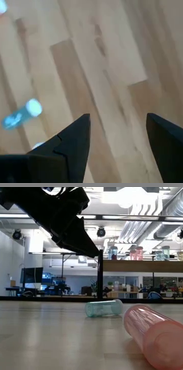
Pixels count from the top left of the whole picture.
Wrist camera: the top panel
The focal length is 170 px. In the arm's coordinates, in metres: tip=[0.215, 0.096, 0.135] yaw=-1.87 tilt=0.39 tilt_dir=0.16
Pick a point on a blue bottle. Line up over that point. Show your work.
Blue bottle: pixel (20, 116)
Where the gripper would land: (129, 102)
Gap right in the image ~ -0.178 m
Gap up in the image ~ -0.024 m
Image right, in the arm's axes = (cos(yaw), sin(yaw)) = (cos(-1.87), sin(-1.87)) = (-0.295, -0.956)
Image up, in the arm's axes = (-sin(yaw), cos(yaw)) = (0.956, -0.295)
Move = gap right * image right + gap up * image up = -0.178 * (-0.295, -0.956) + (-0.024) * (0.956, -0.295) = (0.030, 0.177) m
Target = tip + move = (0.215, 0.096) + (0.030, 0.177) = (0.245, 0.273) m
Distance to move = sqrt(0.030**2 + 0.177**2) = 0.180 m
Lined up before the move (within 0.02 m)? 0.180 >= 0.02, so no
